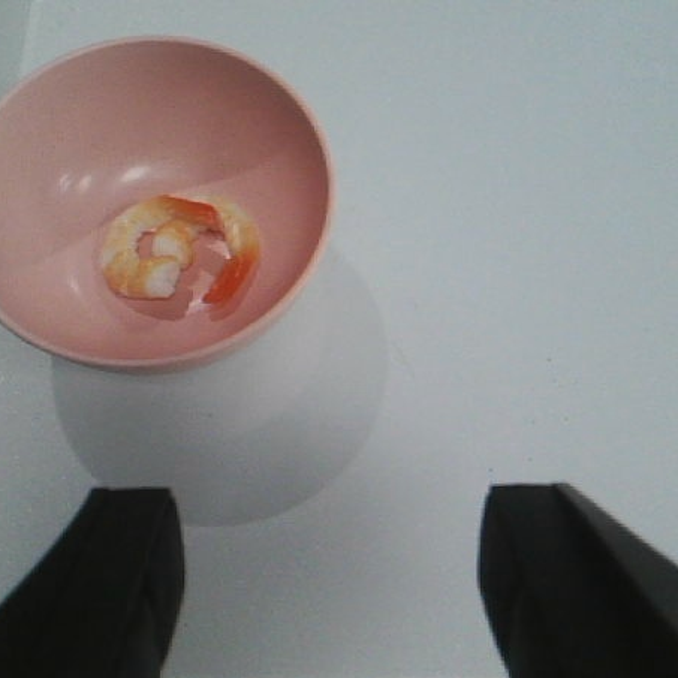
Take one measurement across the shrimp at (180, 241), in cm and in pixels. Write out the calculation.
Real size ≈ 3.5 cm
Edges: (177, 285), (184, 200)
Size in pixels = √((184 - 177)² + (285 - 200)²) = 85 px
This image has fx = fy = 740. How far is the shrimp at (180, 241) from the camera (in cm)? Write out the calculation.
Distance from the camera = focal length × real size / size in pixels = 740 × 3.5 / 85 = 30.5 cm
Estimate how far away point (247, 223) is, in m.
0.309
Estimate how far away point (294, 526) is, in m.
0.284
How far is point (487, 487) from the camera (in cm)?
29.0
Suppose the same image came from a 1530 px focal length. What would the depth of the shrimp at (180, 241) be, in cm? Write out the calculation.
Distance from the camera = focal length × real size / size in pixels = 1530 × 3.5 / 85 = 63.0 cm
